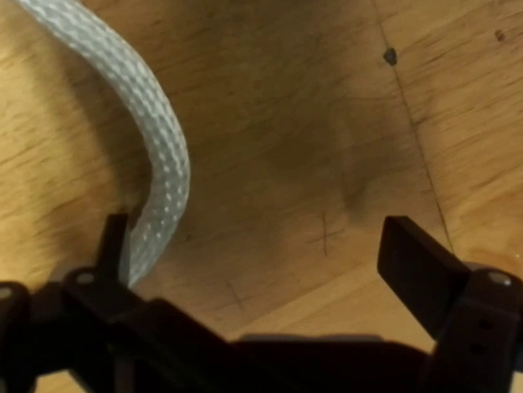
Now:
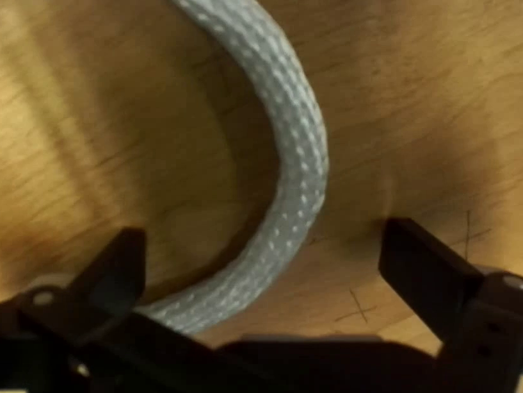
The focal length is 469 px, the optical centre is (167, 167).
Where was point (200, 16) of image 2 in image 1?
[70, 45]
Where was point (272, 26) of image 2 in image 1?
[129, 53]
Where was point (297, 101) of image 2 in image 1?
[156, 115]
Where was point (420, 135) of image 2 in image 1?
[273, 147]
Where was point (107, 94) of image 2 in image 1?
[1, 106]
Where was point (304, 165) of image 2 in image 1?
[166, 168]
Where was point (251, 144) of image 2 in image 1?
[128, 151]
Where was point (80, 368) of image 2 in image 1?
on the gripper
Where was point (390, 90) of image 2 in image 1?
[244, 108]
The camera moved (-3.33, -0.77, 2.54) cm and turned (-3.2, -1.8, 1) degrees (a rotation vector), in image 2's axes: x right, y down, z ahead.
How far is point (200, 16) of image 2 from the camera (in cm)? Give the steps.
Same point in image 1: (70, 45)
Lens distortion: small
Corrected for the turn = (70, 45) rotated by (3.2, 1.8, -1) degrees = (81, 19)
Shift in x = 81 - 200 = -119 px
Pixels from centre = 81 - 167 = -86 px
Depth = (focal length · move right - pixels from centre · move ahead) / shift = (469 · (-3.33) - (-86) · 2.54) / (-119) = (-1561.77 - (-218.44)) / (-119) = -1343.33 / (-119) = 11.3 cm
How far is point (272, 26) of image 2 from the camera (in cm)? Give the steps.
Same point in image 1: (129, 53)
Lens distortion: small
Corrected for the turn = (129, 53) rotated by (3.2, 1.8, -1) degrees = (141, 26)
Shift in x = 141 - 272 = -131 px
Pixels from centre = 141 - 167 = -26 px
Depth = (focal length · move right - pixels from centre · move ahead) / shift = (469 · (-3.33) - (-26) · 2.54) / (-131) = (-1561.77 - (-66.04)) / (-131) = -1495.73 / (-131) = 11.4 cm
